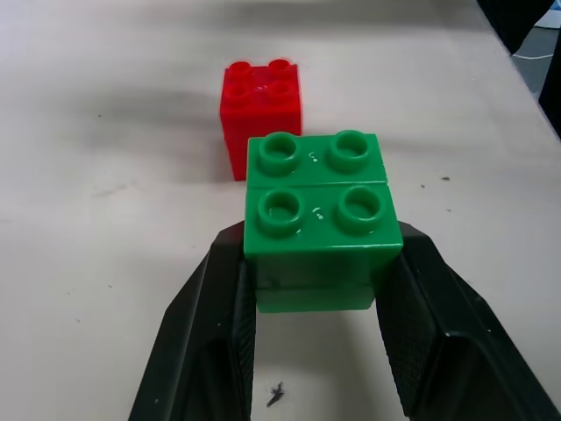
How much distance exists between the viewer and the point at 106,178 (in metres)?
0.16

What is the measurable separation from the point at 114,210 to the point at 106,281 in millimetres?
33

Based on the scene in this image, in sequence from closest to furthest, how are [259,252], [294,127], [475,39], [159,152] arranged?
[259,252] → [294,127] → [159,152] → [475,39]

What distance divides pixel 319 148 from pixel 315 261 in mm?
29

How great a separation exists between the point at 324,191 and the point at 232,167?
72mm

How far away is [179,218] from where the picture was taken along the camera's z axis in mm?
141

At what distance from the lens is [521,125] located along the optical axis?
0.17 m

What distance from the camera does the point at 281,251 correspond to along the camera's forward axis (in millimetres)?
71

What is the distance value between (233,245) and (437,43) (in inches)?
8.08

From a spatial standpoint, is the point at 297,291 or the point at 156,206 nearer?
the point at 297,291

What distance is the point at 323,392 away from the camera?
0.321ft

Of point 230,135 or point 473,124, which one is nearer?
point 230,135

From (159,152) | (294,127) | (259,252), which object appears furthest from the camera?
(159,152)

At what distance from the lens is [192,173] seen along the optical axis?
155 mm

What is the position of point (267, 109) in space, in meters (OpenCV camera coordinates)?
(-0.005, -0.038, 0.127)

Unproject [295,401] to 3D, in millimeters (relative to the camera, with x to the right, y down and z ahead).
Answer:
(4, 54, 98)

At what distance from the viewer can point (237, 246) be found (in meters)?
0.08

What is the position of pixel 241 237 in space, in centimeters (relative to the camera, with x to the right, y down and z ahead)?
(-0.9, 0.6, 8.2)

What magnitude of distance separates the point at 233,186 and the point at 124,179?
0.165 ft

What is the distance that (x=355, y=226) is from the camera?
71mm

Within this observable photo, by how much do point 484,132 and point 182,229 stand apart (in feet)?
0.48

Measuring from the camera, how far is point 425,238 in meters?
0.08
